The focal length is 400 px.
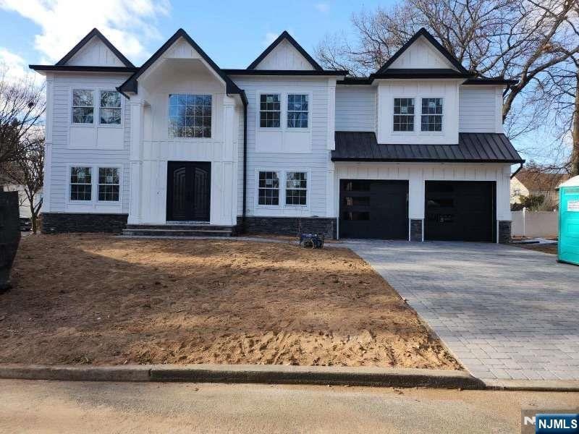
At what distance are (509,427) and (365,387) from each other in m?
1.28

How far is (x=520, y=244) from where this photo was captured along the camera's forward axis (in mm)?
16625

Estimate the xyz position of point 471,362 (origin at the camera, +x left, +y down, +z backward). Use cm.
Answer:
(-196, 157, -429)

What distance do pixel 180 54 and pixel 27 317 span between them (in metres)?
12.1

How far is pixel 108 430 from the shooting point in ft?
10.3

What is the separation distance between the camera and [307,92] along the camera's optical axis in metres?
16.6

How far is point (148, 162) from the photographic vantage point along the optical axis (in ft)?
53.3

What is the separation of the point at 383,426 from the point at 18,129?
21.3m

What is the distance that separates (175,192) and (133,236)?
2.99 m

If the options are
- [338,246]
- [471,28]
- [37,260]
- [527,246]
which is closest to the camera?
[37,260]

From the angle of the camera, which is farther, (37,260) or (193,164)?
(193,164)

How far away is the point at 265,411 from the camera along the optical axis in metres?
3.45

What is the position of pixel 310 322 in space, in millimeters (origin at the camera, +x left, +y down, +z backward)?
(-279, 1422, -5375)

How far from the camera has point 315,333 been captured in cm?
499

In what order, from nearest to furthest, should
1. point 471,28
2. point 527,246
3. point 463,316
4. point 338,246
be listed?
point 463,316 → point 338,246 → point 527,246 → point 471,28

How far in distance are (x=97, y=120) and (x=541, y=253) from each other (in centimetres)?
1770

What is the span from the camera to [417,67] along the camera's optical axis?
1706cm

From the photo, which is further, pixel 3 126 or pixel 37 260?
pixel 3 126

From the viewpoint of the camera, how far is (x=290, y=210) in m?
16.8

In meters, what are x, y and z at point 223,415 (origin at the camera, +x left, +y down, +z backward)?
(0.56, 1.68, -3.38)

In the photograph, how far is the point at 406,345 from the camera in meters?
4.69

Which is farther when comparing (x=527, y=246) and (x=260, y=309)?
(x=527, y=246)

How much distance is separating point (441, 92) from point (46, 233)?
17603 mm
